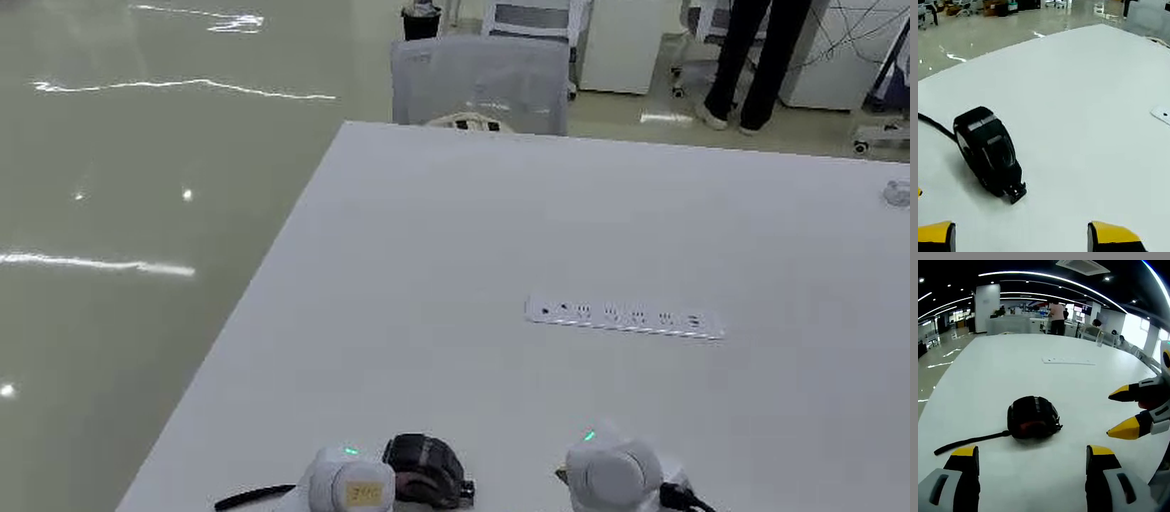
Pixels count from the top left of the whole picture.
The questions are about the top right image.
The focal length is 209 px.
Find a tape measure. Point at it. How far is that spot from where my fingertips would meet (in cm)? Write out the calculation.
Where the fingertips would meet: pixel (1031, 221), depth ≈ 12.5 cm
Tape measure: pixel (989, 152), depth ≈ 20.8 cm
Forward = object depth - fingertip depth = 20.8 - 12.5 = 8.3 cm
Right of the fingertips ≈ -4.0 cm
Down from the fingertips ≈ -3.5 cm
Total distance = √(forward² + right² + down²) = √(8.3² + (-4.0)² + (-3.5)²) = 9.9 cm
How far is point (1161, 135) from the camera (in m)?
0.32
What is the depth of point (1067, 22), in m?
3.93
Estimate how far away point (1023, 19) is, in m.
4.03
